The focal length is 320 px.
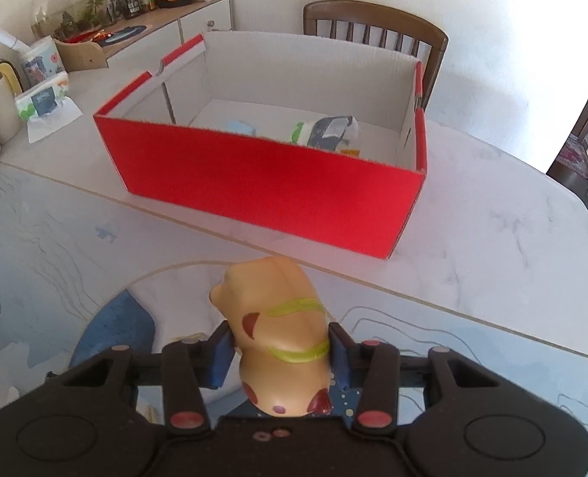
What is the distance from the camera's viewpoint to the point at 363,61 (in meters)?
0.308

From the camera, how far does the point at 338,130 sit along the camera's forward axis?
259 millimetres

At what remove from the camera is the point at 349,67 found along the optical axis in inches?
12.57

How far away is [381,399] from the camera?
0.210 ft

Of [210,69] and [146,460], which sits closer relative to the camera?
[146,460]

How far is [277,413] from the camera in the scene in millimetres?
109

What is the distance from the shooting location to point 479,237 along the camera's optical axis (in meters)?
0.286

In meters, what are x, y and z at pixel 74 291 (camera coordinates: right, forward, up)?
(-0.198, 0.240, -0.043)

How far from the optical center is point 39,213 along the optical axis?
292mm

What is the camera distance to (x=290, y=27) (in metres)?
0.871

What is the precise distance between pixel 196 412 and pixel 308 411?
0.208 ft

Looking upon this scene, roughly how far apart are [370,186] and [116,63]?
65.8 centimetres

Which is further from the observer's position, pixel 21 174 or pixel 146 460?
pixel 21 174

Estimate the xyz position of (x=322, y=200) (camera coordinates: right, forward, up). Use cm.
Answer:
(2.0, 22.6, 2.7)

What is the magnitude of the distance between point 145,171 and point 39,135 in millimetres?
318

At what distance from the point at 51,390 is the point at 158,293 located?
0.195 m

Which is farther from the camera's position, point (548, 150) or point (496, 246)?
point (548, 150)

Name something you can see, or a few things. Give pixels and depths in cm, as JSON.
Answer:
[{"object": "tissue pack", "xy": [328, 131], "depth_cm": 26.1}, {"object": "open red box", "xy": [263, 184], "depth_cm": 23.1}, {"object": "wooden chair", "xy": [375, 22], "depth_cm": 75.0}]
